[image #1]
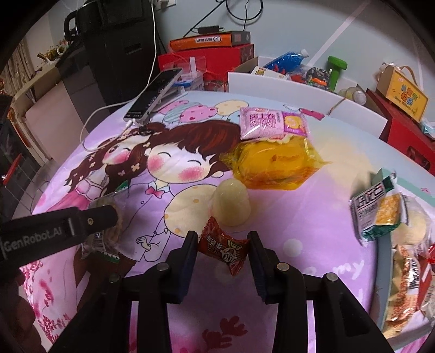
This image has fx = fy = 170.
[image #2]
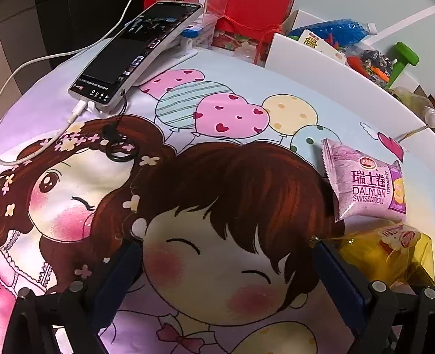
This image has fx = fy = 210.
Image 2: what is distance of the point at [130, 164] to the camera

5.6 inches

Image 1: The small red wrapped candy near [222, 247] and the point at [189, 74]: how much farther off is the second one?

12.7 inches

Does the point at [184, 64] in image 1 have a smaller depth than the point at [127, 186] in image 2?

nope

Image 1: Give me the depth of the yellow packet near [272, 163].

5.9 inches

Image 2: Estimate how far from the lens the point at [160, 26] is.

7.0 inches

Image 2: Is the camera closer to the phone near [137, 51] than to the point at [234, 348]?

nope

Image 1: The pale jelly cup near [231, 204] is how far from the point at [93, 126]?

29.1 inches

